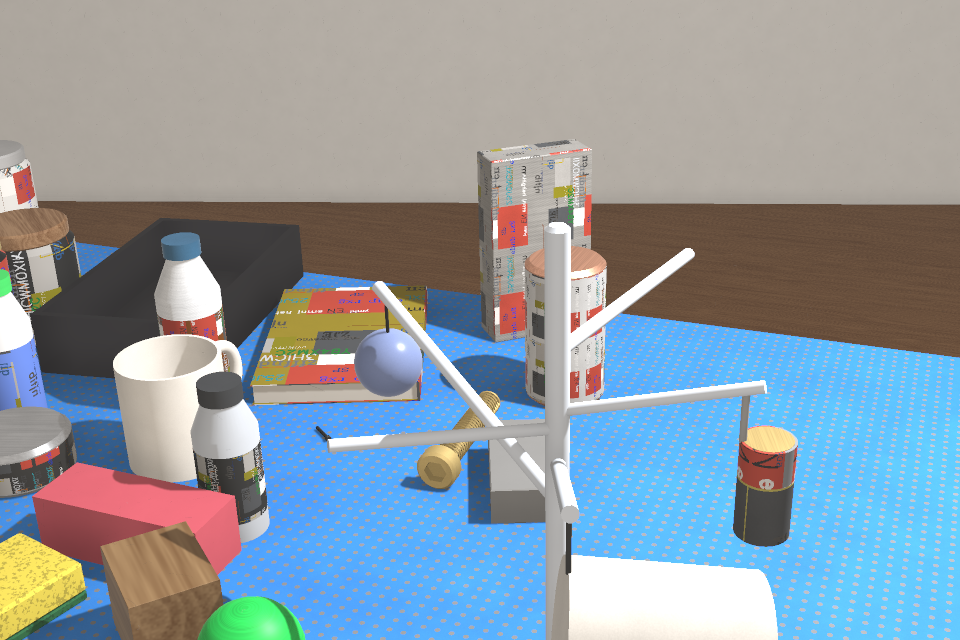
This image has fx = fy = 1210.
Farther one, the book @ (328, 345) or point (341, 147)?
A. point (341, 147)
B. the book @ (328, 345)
A. point (341, 147)
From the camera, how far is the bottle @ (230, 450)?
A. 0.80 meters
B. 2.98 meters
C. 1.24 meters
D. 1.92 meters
A. 0.80 meters
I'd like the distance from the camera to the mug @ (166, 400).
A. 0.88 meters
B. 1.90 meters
A. 0.88 meters
